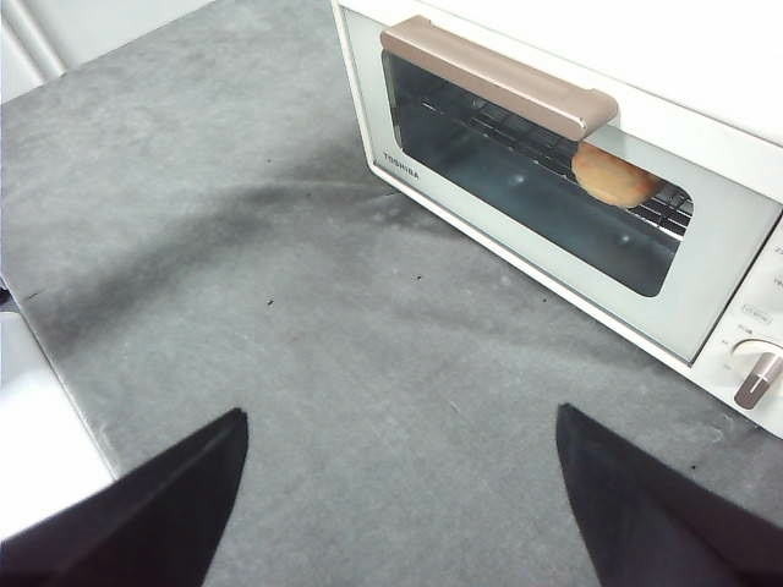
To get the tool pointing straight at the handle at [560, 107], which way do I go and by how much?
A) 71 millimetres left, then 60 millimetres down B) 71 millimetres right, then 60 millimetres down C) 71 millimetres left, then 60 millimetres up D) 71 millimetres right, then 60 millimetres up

D)

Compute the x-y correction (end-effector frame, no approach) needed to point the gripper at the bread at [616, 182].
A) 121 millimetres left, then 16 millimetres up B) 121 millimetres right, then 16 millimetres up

B)

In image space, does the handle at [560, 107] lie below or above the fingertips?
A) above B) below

A)

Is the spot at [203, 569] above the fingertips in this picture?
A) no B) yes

A)

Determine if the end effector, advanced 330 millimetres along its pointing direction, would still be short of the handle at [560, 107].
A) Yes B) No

B)

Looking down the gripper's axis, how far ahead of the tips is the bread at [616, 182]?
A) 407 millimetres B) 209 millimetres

B)

